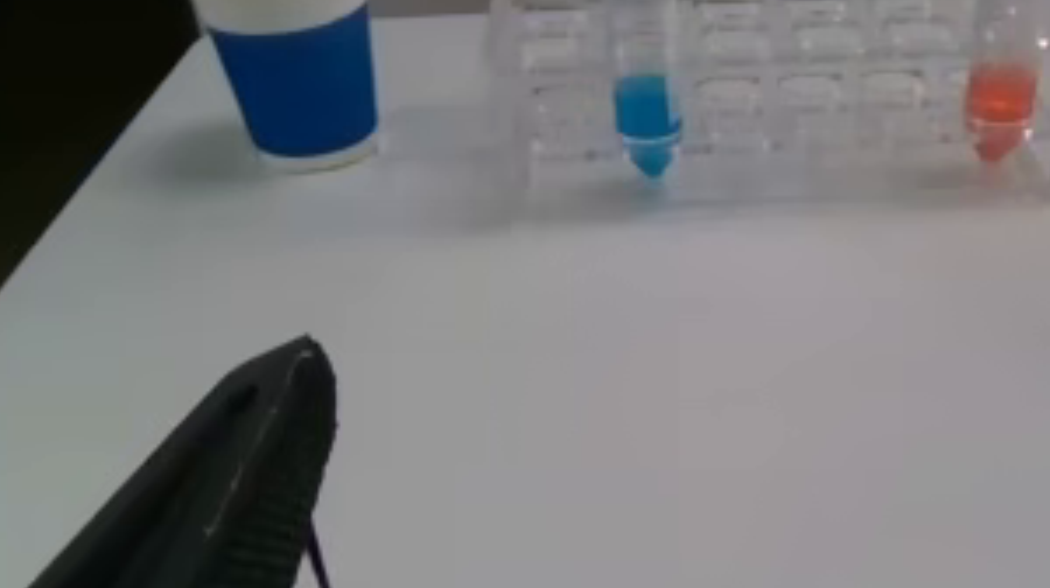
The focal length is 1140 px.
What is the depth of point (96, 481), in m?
0.364
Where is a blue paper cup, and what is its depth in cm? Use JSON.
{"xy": [295, 78], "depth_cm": 48.8}
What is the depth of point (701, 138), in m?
0.464
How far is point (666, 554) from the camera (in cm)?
33.3
